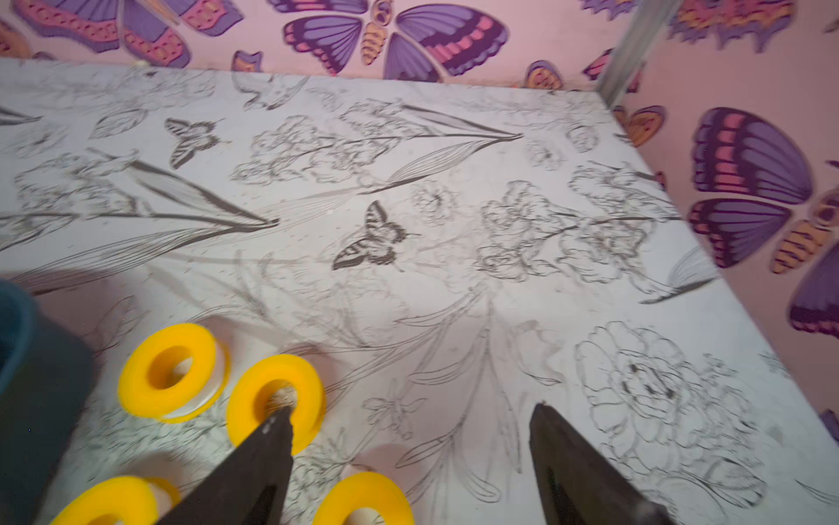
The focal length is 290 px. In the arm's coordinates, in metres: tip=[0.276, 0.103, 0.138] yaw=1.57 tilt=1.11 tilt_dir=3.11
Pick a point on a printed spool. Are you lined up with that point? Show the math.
Printed spool: pixel (368, 489)
Where the gripper would land if lowered straight down: (401, 463)
Offset right in the image ≈ -0.019 m
Offset up in the image ≈ -0.014 m
Image right, in the arm's axes = (cos(yaw), sin(yaw)) = (cos(1.57), sin(1.57)) = (0.001, 1.000)
Image up, in the arm's axes = (-sin(yaw), cos(yaw)) = (-1.000, 0.001)
Move = offset right × image right + offset up × image up = -0.019 × (0.001, 1.000) + (-0.014) × (-1.000, 0.001) = (0.014, -0.019) m
New position = tip + move = (0.276, 0.103) + (0.014, -0.019) = (0.290, 0.084) m
Distance to move = √(0.014² + (-0.019)²) = 0.024 m
Lined up (within 0.02 m)? 0.024 ≥ 0.02, so no
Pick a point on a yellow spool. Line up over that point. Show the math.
Yellow spool: pixel (161, 396)
Where the gripper would land if lowered straight down: (401, 463)
Offset right in the image ≈ -0.154 m
Offset up in the image ≈ 0.030 m
Image right, in the arm's axes = (cos(yaw), sin(yaw)) = (cos(1.57), sin(1.57)) = (0.001, 1.000)
Image up, in the arm's axes = (-sin(yaw), cos(yaw)) = (-1.000, 0.001)
Move = offset right × image right + offset up × image up = -0.154 × (0.001, 1.000) + 0.030 × (-1.000, 0.001) = (-0.030, -0.154) m
New position = tip + move = (0.276, 0.103) + (-0.030, -0.154) = (0.246, -0.051) m
Distance to move = √((-0.030)² + (-0.154)²) = 0.157 m
Lined up already (within 0.02 m)? 0.157 ≥ 0.02, so no
